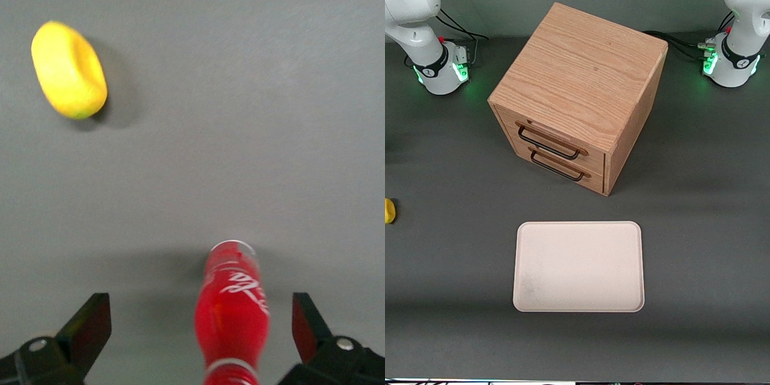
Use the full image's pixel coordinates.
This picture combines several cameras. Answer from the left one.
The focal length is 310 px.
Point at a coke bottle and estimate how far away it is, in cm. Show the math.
Location: (231, 308)
Endpoints: (195, 312), (269, 312)
Apparent span = 269 - 195 = 74 px
Physical span ≈ 4.5 cm
Depth = focal length × physical span / apparent span = 310 × 4.5 / 74 = 18.9 cm
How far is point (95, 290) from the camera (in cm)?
32.0
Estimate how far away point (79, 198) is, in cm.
30.6
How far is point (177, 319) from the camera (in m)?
0.322
